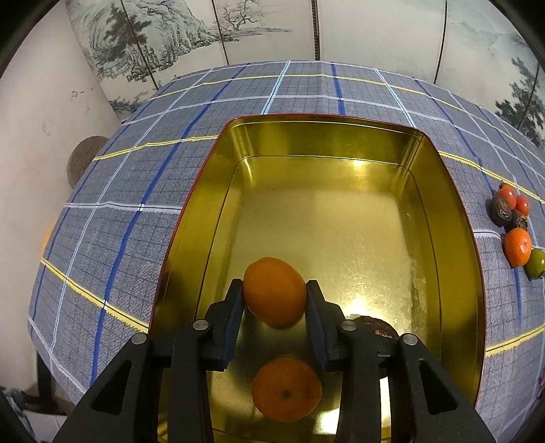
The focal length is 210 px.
Tell me the distance from the viewpoint to the round orange mandarin.
(1) 3.9 inches (2) 8.4 inches
(1)
How wide should I open the fingers to get around the round orange mandarin?
(1) 2.2 inches (2) 0.7 inches (3) 1.3 inches
(3)
